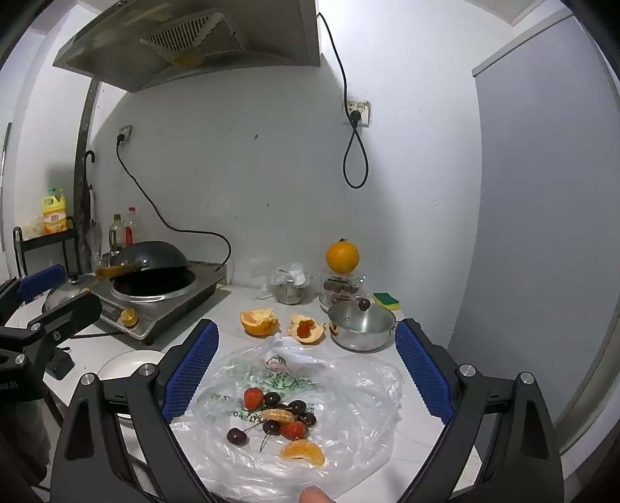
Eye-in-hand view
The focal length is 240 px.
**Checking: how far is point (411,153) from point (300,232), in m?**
0.476

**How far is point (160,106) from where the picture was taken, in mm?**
731

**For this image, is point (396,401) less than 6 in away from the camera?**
Nope.

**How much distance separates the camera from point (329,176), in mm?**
753

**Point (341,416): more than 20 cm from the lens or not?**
Yep.

